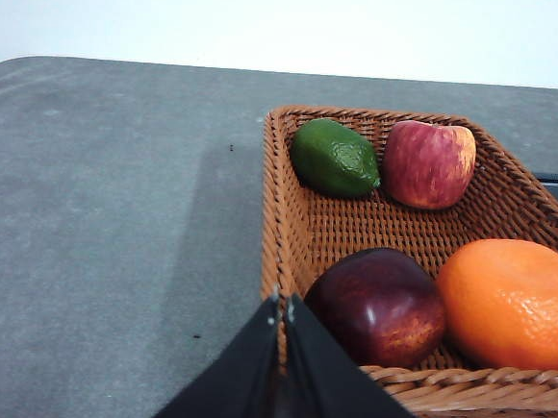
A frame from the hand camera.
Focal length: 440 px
Of the point at (x=184, y=240) and the point at (x=400, y=285), which sits deeper in the scene?

point at (x=184, y=240)

basket visible?

yes

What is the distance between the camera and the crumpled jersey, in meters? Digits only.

not in the image

At which pixel can you see a green fruit, and how far away, in meters?

(x=334, y=158), 0.346 m

The point at (x=494, y=266) vs the point at (x=86, y=7): is the first one farther from the camera?

no

Can you see a dark red fruit?

yes

